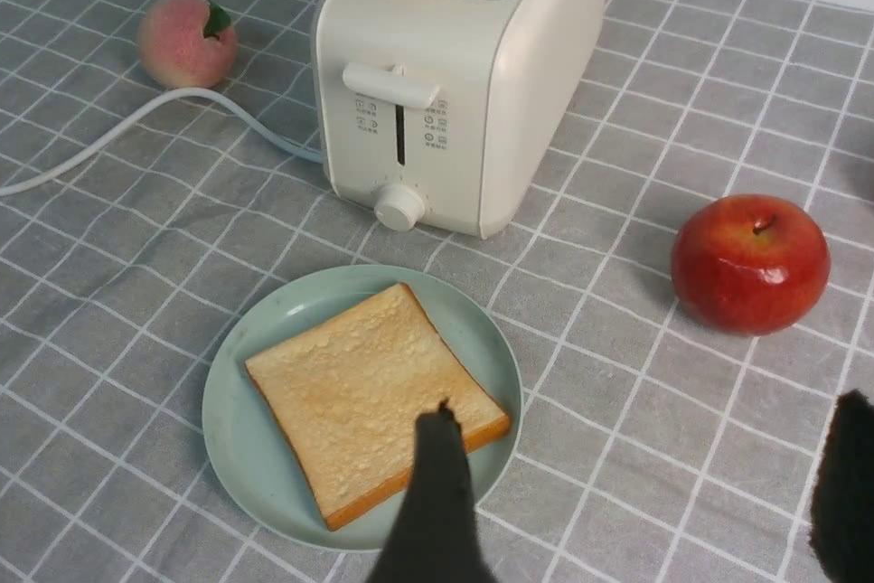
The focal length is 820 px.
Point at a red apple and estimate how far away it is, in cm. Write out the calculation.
Pixel: (749, 254)
Opposite edges: (750, 194), (750, 335)
Size in the image = 335 - 194 = 141 px
Actual size: about 7.9 cm
Depth = focal length * actual size / size in the image = 820 * 7.9 / 141 = 45.9 cm
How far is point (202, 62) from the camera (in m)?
0.650
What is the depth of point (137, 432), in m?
0.503
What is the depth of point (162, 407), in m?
0.511
